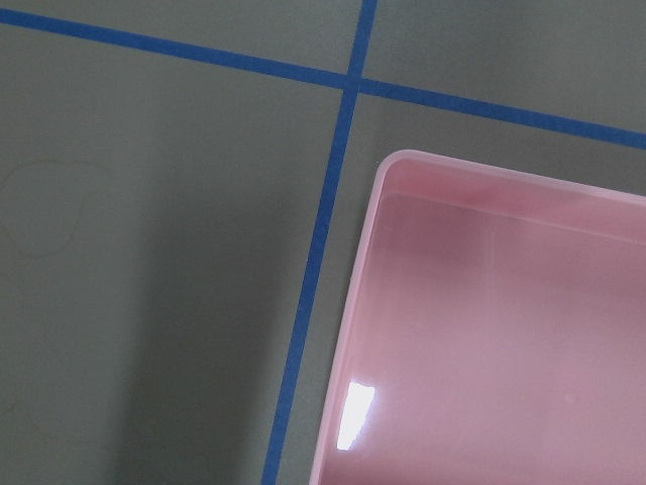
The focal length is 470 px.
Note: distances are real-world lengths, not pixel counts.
point column 470, row 108 distance from point column 71, row 173:
28 cm.
d(point column 96, row 77, point column 95, row 170):
6 cm.
estimated depth of point column 146, row 82:
32 cm.
range to point column 95, row 170:
32 cm.
viewer distance to point column 71, row 173:
32 cm.
